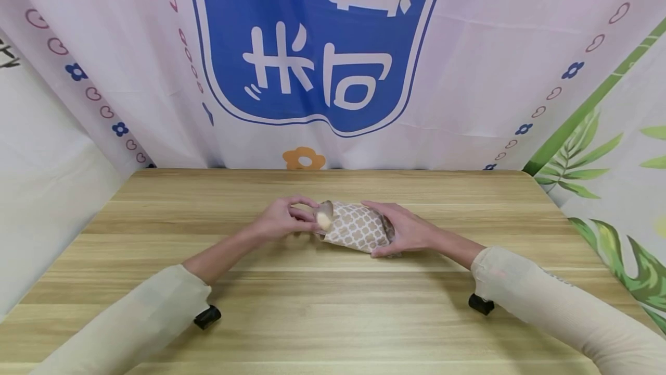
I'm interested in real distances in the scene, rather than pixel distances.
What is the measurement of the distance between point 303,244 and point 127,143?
0.510m

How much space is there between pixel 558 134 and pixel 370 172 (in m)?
0.477

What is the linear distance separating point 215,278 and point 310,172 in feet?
1.156

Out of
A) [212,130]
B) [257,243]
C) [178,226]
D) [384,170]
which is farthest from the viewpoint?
[384,170]

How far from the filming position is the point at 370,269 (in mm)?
448

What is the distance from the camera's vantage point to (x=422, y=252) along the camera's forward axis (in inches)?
18.47

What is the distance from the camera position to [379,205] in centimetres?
47.6

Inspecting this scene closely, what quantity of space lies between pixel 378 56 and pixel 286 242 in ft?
1.318

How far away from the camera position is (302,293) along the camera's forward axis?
415mm

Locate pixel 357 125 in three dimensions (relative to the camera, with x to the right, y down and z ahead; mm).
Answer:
(36, -148, 532)

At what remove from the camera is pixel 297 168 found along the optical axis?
2.100ft

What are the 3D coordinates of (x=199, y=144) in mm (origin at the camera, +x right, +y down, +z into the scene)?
(-330, -112, 586)

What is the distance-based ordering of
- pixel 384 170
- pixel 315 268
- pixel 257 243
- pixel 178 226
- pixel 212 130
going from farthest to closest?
pixel 384 170
pixel 212 130
pixel 178 226
pixel 315 268
pixel 257 243

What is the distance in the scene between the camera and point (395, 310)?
0.398 m

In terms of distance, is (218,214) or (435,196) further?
(435,196)

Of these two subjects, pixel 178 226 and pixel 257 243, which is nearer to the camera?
pixel 257 243

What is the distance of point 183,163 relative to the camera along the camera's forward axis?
61.0 cm

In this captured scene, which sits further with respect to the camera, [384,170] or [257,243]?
[384,170]

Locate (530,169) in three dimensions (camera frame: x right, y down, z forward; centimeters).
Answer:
(53.0, -5.8, 70.0)

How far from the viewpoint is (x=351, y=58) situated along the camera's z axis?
40.5 centimetres

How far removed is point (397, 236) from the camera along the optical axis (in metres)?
0.445

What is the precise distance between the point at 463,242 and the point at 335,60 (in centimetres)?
38.1

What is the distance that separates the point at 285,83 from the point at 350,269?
0.391 m
